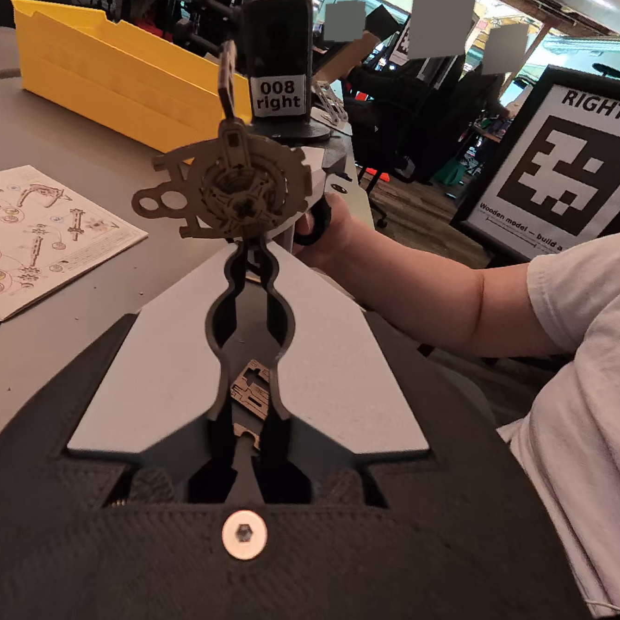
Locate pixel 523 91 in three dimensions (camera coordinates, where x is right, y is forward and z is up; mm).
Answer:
(2559, 4751, 2721)

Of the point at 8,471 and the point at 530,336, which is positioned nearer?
the point at 8,471

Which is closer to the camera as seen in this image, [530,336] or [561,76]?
[530,336]

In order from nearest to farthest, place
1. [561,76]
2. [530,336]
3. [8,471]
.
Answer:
[8,471] < [530,336] < [561,76]

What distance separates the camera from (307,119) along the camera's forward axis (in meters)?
0.272

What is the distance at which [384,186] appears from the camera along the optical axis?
3.728m

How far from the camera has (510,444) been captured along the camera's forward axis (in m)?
0.392

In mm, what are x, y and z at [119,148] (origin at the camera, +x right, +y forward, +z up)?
(-246, 429, 210)

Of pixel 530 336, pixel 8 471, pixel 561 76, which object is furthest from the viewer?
pixel 561 76

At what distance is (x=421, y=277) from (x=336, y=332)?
13.80 inches

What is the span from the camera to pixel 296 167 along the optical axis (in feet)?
0.412

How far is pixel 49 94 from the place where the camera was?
0.428 m

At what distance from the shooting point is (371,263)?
381mm

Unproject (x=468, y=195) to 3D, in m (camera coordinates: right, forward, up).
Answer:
(0.317, 0.801, 0.243)

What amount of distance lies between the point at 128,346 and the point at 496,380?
218.3cm

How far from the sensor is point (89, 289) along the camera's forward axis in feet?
0.837

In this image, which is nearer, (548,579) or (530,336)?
(548,579)

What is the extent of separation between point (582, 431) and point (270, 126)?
1.087 feet

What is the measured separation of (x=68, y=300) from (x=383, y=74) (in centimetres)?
207.1

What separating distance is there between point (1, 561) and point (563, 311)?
0.460 m

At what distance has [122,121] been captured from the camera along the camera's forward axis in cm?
44.8

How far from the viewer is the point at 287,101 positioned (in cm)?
25.9

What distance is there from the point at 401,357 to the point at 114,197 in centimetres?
36.6
